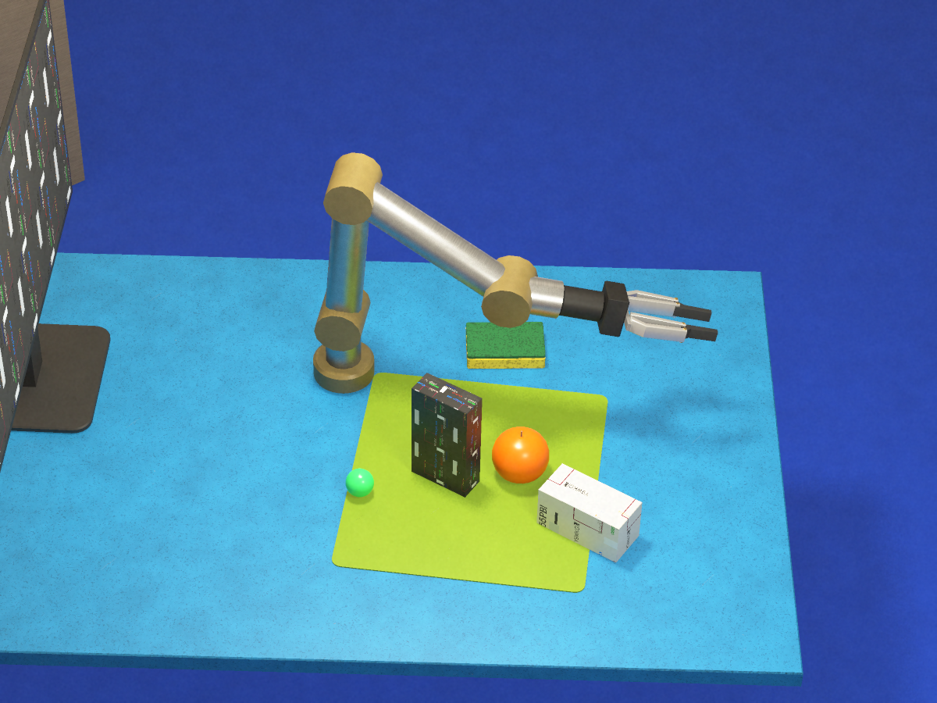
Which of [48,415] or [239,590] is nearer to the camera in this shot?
[239,590]

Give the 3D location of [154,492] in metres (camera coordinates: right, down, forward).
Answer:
(-0.437, 0.196, 3.323)

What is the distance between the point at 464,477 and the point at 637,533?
25.1 centimetres

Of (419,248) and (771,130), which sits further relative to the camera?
(771,130)

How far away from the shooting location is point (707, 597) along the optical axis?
3.20 metres

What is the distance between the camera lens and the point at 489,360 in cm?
350.3

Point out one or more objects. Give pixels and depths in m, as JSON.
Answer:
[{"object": "sponge", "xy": [505, 346], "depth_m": 3.513}]

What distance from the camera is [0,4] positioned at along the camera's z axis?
444.0 cm

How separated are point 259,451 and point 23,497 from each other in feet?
1.10

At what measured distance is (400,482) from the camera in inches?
131.62

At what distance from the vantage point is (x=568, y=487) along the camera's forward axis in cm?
324.8

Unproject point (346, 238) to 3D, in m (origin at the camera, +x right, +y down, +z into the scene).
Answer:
(-0.168, -0.155, 3.286)

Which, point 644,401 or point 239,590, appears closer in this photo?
point 239,590

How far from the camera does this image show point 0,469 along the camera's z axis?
3.19 metres

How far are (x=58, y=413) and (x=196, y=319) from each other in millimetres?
278

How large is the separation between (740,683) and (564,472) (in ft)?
1.24

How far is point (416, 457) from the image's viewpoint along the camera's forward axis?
3.33 m

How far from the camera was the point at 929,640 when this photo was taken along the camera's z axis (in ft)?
13.09
